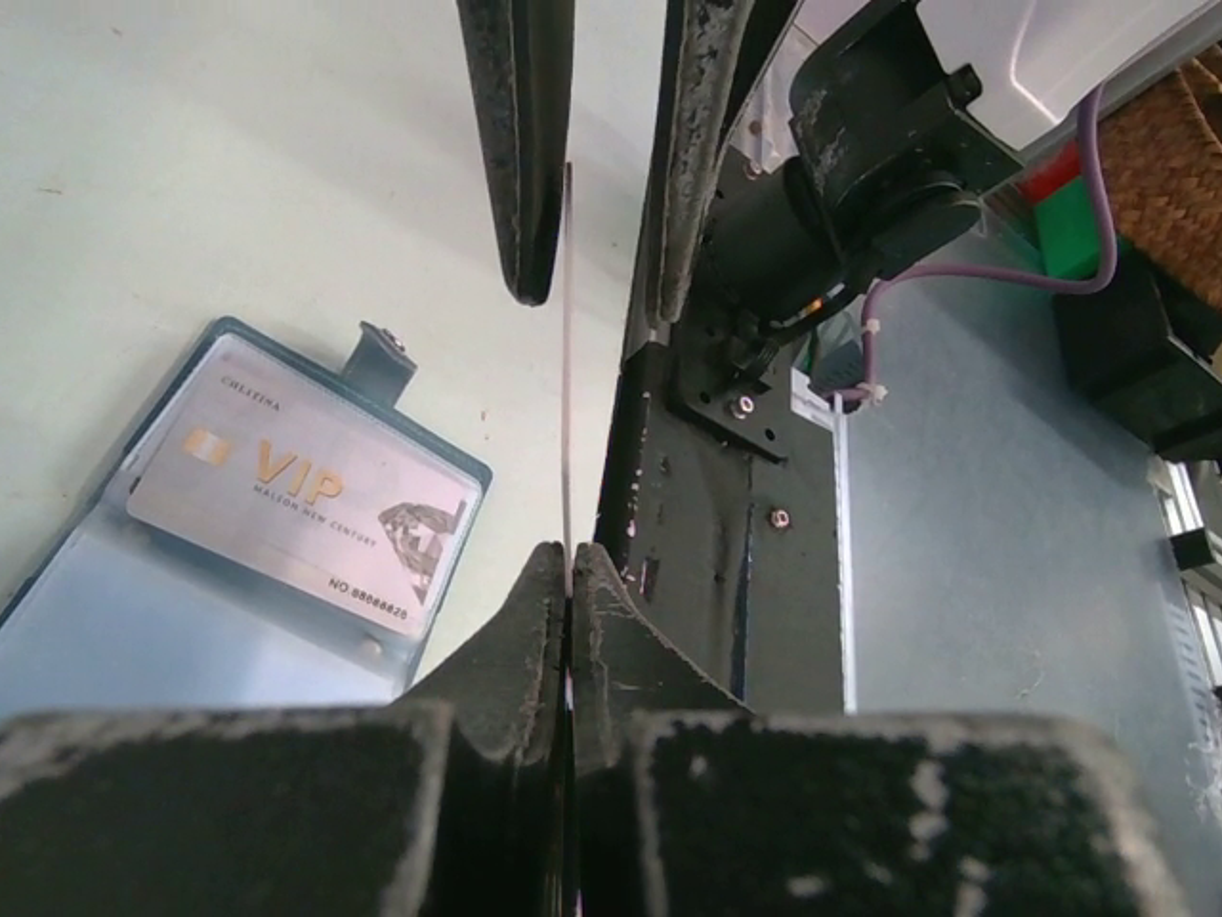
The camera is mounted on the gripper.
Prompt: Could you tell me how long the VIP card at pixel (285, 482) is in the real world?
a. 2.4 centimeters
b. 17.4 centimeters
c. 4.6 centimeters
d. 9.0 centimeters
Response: d

